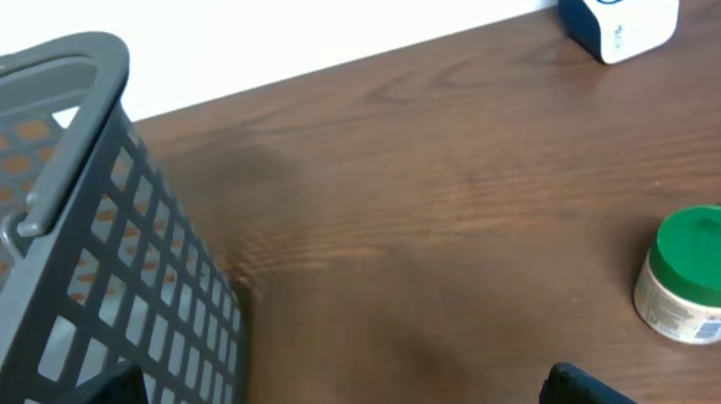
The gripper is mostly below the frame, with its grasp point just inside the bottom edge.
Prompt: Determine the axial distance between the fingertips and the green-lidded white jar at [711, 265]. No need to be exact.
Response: Around 18 centimeters.

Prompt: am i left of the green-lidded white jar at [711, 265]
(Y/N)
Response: Y.

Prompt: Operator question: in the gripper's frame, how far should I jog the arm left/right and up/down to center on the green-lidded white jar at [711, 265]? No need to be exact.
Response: 23 centimeters right and 8 centimeters down.

